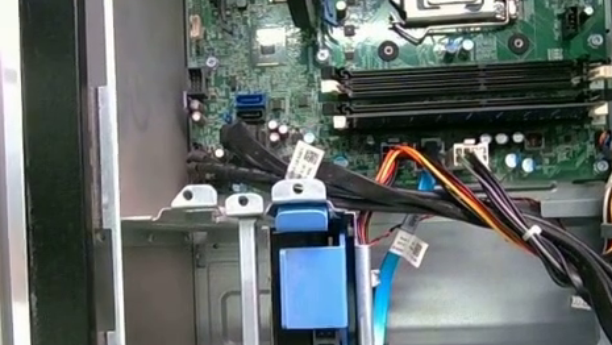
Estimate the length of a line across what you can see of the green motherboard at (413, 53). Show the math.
Physical size ~ 24.4 cm
Edge pixels: (188, 53), (607, 53)
Size in the image = 607 - 188 = 419 px
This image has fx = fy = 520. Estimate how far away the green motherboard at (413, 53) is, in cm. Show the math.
Depth = focal length * physical size / size in the image = 520 * 24.4 / 419 = 30.3 cm
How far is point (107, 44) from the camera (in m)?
0.160
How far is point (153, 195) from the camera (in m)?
0.242
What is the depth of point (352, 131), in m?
0.301
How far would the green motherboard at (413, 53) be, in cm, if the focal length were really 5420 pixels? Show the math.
Depth = focal length * physical size / size in the image = 5420 * 24.4 / 419 = 315.6 cm
